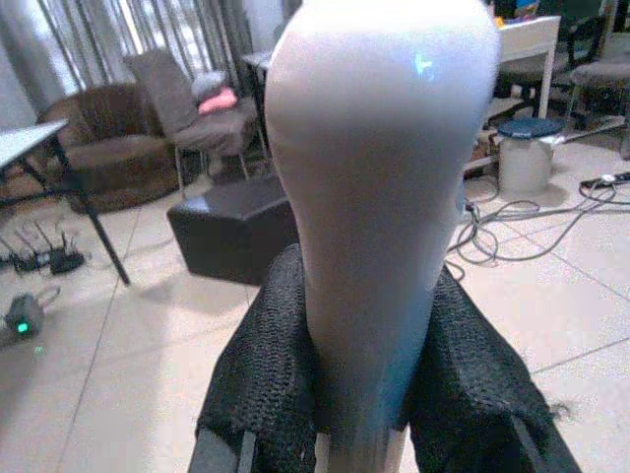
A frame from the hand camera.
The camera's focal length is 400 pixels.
Relative to the camera, point (531, 144) sits at a depth of 148.7 centimetres.
The distance from the camera to point (377, 341) is 5.9 centimetres.
The distance from the camera to point (342, 438) is 7.3 centimetres.
Straight-line distance, point (342, 438) to point (342, 361): 2.0 centimetres.
Point (324, 457) is at a depth of 8.0 centimetres.
Straight-line distance, point (377, 341) to point (324, 457): 3.7 centimetres.
Looking through the camera, point (327, 328) is about 6.1 centimetres away.
